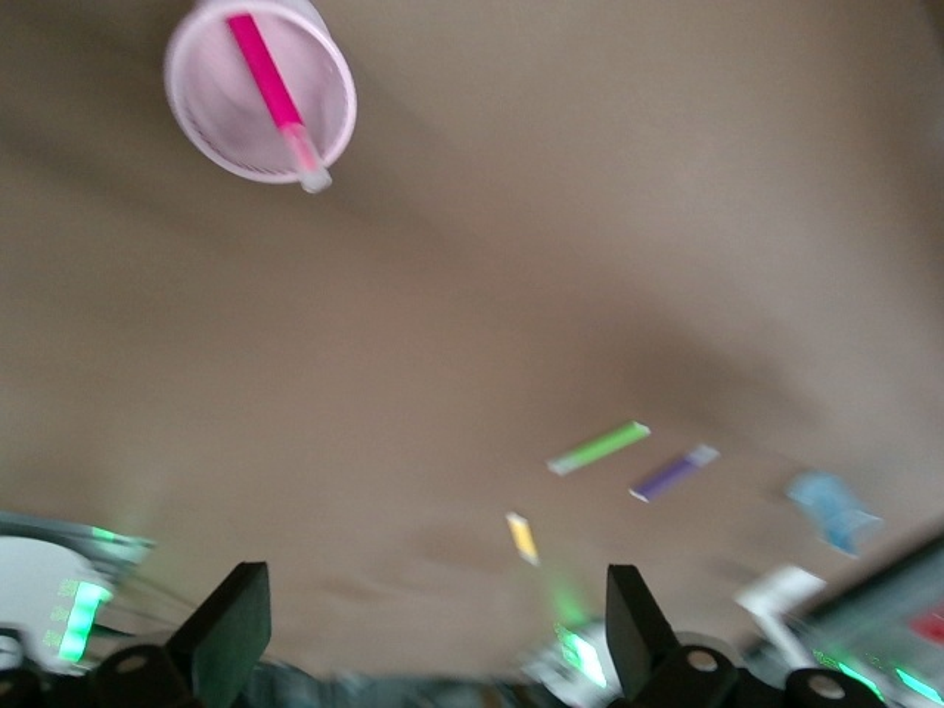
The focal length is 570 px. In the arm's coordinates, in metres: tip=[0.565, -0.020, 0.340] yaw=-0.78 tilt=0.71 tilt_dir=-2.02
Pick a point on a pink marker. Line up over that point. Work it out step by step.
Pink marker: at (313, 173)
Where the gripper would land: (330, 136)
Error right in the picture ≈ -0.016 m
Error up in the picture ≈ 0.018 m, after correcting for the viewing angle (in raw pixels, the point is below the landing spot)
Picture right, in the arm's axes = (cos(yaw), sin(yaw)) = (cos(-0.78), sin(-0.78)) = (0.711, -0.703)
Picture up, in the arm's axes = (-sin(yaw), cos(yaw)) = (0.703, 0.711)
Move = error right × picture right + error up × picture up = -0.016 × (0.711, -0.703) + 0.018 × (0.703, 0.711) = (0.001, 0.024) m
New position = tip + move = (0.565, -0.020) + (0.001, 0.024) = (0.566, 0.004) m
Distance to move = √(0.001² + 0.024²) = 0.024 m
Lined up to begin with (within 0.02 m)? 0.024 ≥ 0.02, so no
